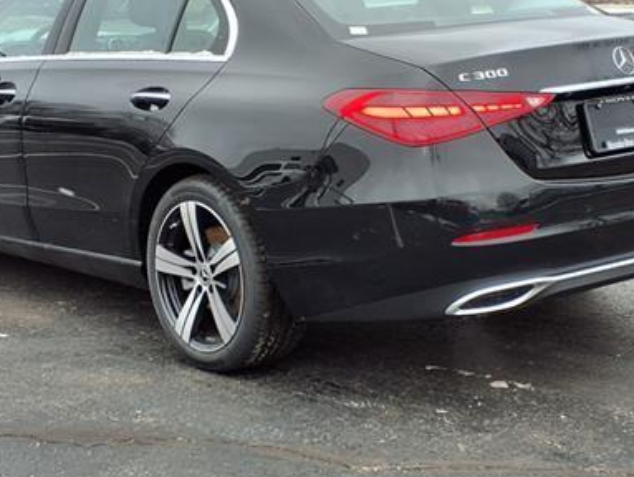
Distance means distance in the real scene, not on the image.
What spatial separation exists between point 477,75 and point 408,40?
0.36m

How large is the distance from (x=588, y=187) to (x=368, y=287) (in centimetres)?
77

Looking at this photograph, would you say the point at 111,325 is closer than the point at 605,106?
No

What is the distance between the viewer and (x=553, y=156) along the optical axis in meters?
3.61

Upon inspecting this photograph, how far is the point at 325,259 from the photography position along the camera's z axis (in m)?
3.73

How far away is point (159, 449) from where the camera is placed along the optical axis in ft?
11.8

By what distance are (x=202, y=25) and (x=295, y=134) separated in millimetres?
796

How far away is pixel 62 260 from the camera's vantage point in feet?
16.0

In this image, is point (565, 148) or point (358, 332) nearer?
point (565, 148)

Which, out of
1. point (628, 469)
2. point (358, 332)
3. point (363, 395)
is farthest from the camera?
point (358, 332)

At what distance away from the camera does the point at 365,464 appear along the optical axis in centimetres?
341

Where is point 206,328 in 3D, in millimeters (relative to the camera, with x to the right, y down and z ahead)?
(-417, 339, 4307)

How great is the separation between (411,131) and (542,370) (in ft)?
3.72

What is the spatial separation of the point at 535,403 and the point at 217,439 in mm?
1057

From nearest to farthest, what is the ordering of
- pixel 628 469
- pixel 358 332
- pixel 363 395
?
pixel 628 469
pixel 363 395
pixel 358 332

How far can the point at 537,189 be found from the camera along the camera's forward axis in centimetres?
356

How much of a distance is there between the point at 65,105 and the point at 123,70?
338 millimetres

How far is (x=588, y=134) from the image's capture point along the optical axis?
366cm

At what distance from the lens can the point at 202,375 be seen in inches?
167

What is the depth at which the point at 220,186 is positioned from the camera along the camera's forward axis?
400cm

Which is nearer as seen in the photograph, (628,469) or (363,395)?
(628,469)

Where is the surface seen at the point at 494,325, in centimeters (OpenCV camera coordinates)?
(72, 35, 468)

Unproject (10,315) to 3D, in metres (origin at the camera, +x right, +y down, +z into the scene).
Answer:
(-1.36, 0.34, 5.07)
